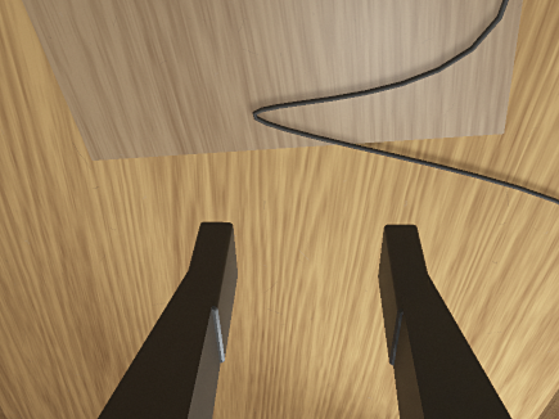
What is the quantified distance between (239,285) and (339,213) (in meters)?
0.117

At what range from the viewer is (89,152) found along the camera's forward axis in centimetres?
37.4

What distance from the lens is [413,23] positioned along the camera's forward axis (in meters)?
0.294

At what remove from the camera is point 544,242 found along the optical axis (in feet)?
1.310

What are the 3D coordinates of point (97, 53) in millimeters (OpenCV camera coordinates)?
(-110, -94, 323)

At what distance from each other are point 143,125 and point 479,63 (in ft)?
0.707

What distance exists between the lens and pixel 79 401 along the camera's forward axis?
1.990 feet

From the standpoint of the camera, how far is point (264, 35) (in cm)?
30.6

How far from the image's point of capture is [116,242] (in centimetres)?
43.4

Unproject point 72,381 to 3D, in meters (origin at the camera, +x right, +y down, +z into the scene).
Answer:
(-0.213, 0.176, 0.579)

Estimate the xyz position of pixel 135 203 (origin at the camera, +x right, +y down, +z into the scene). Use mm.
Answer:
(-107, -5, 405)

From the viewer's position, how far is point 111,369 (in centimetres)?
55.9

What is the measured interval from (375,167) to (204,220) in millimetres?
136

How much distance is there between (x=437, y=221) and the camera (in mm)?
394

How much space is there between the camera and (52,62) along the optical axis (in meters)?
0.329
